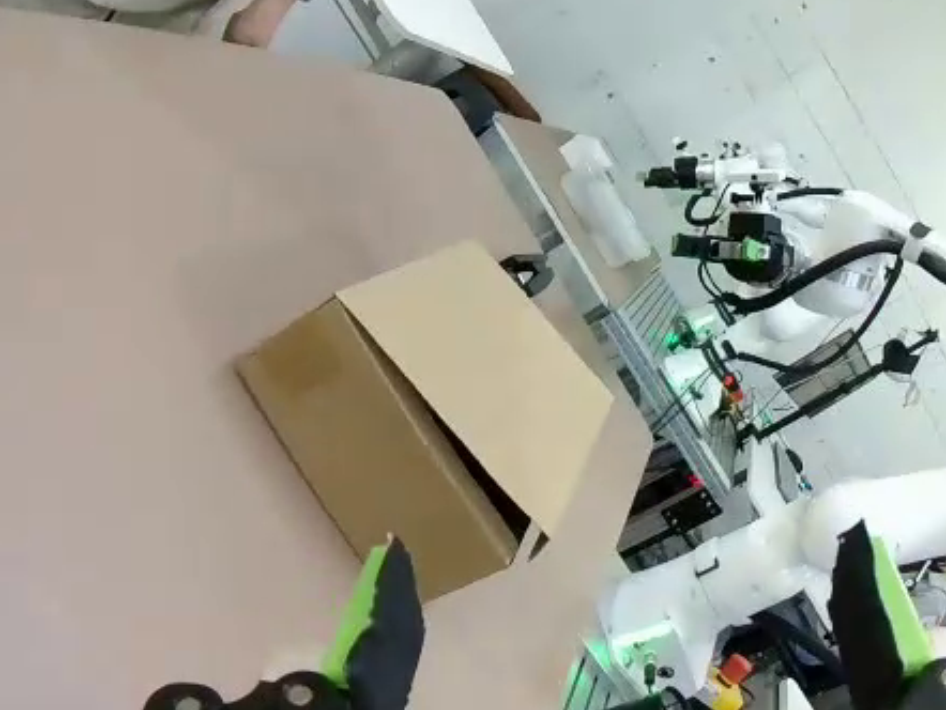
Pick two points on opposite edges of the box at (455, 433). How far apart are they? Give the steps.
Physical span ≈ 17.1 cm
Edge pixels: (354, 287), (524, 532)
Apparent span = √((524 - 354)² + (532 - 287)²) = 298 px
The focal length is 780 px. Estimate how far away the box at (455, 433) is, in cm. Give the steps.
Depth = focal length × physical span / apparent span = 780 × 17.1 / 298 = 44.8 cm
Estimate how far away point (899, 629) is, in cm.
11.3
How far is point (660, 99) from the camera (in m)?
3.267
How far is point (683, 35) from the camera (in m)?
3.179
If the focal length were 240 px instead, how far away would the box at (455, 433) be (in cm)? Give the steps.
Depth = focal length × physical span / apparent span = 240 × 17.1 / 298 = 13.8 cm
